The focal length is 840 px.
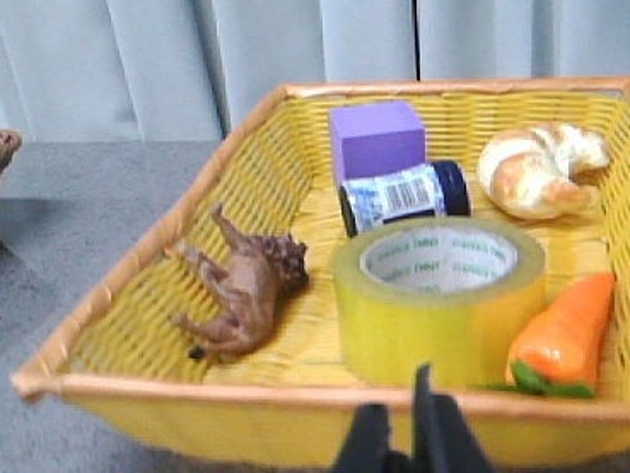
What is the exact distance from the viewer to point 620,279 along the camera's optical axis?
1.548ft

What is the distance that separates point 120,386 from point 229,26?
1.666 ft

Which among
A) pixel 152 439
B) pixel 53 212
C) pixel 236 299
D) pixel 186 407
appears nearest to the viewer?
pixel 186 407

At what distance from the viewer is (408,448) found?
0.318 ft

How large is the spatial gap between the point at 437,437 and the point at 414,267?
0.378 metres

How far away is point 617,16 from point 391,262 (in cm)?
38.1

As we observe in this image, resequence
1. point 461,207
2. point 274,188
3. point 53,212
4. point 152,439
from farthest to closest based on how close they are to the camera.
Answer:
point 53,212
point 274,188
point 461,207
point 152,439

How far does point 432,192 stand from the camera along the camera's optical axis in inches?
21.02

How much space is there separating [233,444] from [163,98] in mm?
520

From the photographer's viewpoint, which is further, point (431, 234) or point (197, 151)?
point (197, 151)

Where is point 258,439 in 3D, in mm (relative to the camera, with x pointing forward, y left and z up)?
(363, 24, -87)

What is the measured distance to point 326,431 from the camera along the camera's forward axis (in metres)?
0.348

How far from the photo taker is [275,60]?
79.9 cm

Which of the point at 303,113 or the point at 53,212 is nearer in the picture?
the point at 303,113

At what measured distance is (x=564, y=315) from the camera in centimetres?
39.4

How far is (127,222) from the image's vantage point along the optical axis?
0.667 m

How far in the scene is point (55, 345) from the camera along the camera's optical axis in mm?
378

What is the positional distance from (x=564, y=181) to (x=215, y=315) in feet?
0.778

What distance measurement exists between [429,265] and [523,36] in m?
0.339

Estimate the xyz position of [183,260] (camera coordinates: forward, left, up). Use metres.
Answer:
(0.483, 0.074, -0.013)

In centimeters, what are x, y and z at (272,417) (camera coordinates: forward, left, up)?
(34.4, 1.7, -7.3)

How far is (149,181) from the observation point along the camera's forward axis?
0.745 m

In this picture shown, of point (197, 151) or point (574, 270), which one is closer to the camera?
point (574, 270)
